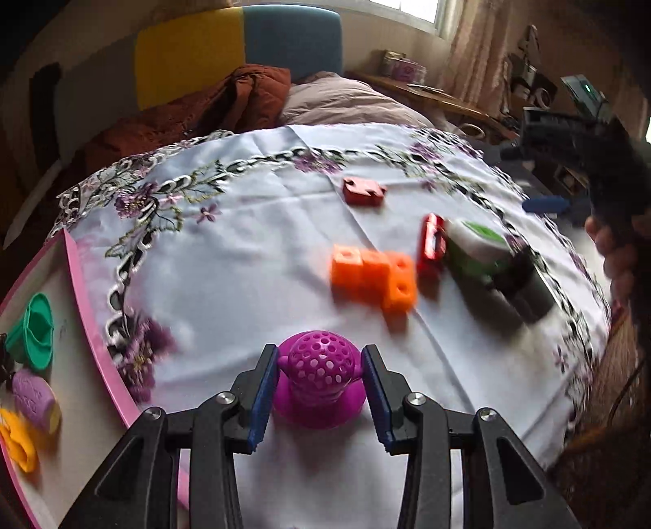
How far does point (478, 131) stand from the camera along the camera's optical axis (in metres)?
0.763

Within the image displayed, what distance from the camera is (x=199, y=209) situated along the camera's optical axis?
0.217 m

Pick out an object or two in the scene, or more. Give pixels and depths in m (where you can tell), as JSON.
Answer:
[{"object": "rust quilt", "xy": [204, 110], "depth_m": 0.446}, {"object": "purple perforated ball toy", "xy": [317, 366], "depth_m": 0.097}, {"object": "green cup", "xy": [35, 332]}, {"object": "pink-rimmed tray", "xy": [77, 277]}, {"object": "lilac roll", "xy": [35, 399]}]

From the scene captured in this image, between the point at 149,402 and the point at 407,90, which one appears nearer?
the point at 149,402

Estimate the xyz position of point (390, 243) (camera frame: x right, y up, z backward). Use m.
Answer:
(0.062, 0.036, -0.214)

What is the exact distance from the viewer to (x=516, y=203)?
0.311 meters

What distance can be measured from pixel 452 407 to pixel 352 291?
0.353 feet

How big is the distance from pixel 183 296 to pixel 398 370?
0.508ft

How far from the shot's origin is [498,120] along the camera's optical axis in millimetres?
1042

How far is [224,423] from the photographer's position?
0.068m

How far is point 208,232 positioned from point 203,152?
18.3cm

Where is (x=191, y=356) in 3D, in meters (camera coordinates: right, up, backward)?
(-0.080, -0.044, -0.136)

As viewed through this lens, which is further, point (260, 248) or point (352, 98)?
point (352, 98)

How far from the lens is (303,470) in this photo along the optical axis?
105 mm

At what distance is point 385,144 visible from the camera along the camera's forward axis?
1.150ft

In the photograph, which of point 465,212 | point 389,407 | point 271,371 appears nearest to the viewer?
point 389,407

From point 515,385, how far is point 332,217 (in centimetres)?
21.7

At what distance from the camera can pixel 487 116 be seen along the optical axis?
31.68 inches
